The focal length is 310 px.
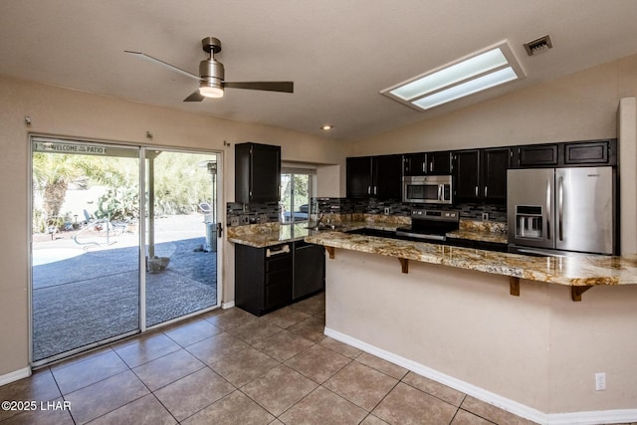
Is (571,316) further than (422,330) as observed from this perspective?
No

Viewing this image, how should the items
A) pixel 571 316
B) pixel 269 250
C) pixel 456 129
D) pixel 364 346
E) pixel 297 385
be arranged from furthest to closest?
1. pixel 456 129
2. pixel 269 250
3. pixel 364 346
4. pixel 297 385
5. pixel 571 316

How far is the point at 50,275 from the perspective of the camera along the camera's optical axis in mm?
2998

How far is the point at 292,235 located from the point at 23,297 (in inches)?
109

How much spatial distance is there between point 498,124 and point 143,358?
5.13 m

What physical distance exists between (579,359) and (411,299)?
1.14m

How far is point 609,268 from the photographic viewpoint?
1882 millimetres

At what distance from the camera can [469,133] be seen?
4.63m

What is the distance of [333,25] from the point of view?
2264 millimetres

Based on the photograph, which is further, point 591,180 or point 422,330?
point 591,180

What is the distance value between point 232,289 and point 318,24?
3.28 meters

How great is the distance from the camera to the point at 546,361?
2.05 m

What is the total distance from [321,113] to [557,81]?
3.00 m

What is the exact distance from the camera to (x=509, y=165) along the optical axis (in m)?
4.03

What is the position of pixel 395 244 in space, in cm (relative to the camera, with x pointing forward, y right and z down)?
(263, 66, 27)

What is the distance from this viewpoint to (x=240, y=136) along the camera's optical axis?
4172 millimetres

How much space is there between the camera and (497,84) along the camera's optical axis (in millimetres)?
3846

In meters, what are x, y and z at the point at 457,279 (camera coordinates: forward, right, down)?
(2.41, 1.08, 0.52)

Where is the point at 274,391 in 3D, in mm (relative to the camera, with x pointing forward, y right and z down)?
(2414, -345, 1395)

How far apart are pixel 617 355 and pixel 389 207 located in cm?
384

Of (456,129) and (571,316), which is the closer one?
(571,316)

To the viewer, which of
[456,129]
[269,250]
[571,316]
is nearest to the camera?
[571,316]

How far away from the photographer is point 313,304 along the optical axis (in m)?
4.22
